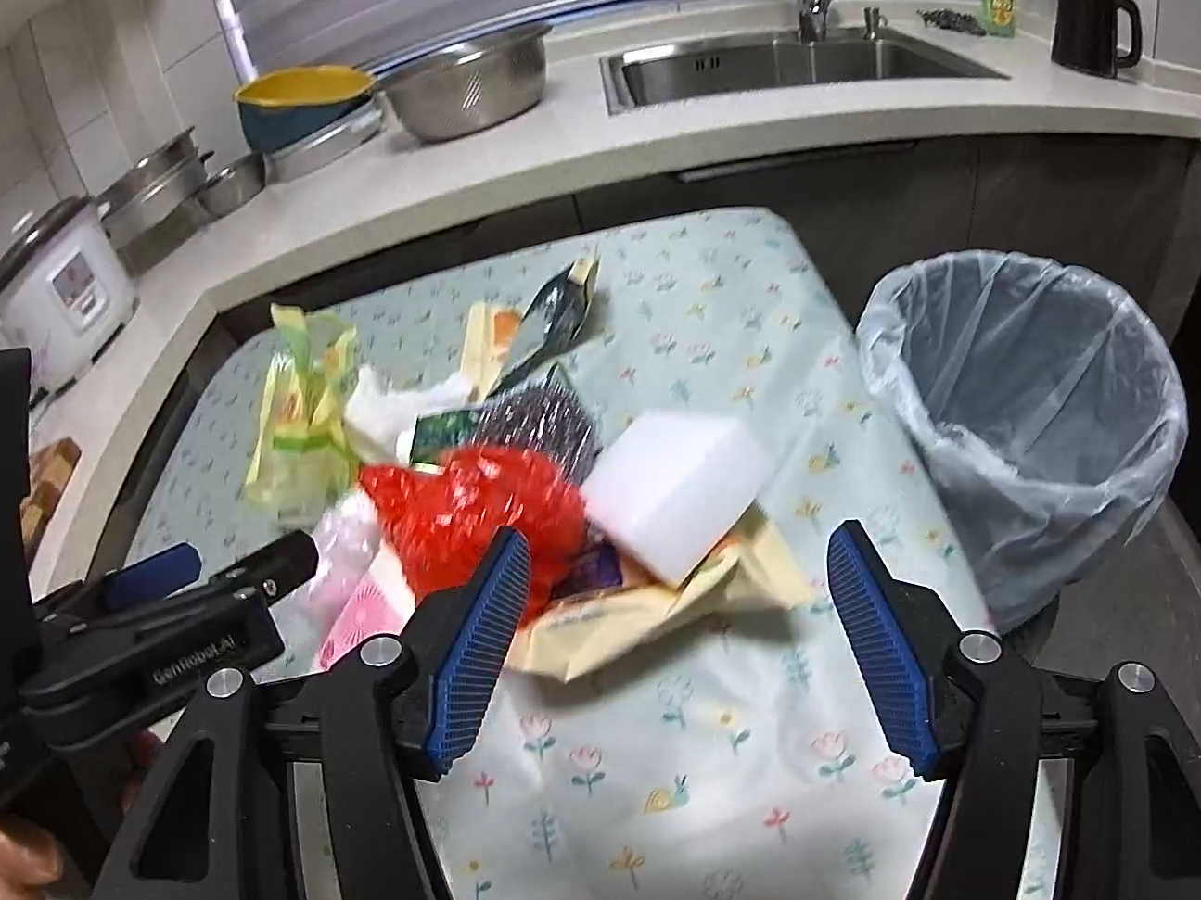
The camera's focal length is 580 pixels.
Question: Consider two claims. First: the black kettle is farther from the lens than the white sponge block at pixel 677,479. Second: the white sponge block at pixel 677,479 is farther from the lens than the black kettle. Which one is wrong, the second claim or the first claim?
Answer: the second claim

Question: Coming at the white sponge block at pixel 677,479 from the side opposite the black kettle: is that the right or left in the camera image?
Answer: left

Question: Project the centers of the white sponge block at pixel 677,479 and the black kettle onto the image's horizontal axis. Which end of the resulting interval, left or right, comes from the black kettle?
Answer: right

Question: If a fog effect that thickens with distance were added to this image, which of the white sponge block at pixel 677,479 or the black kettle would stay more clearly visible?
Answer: the white sponge block

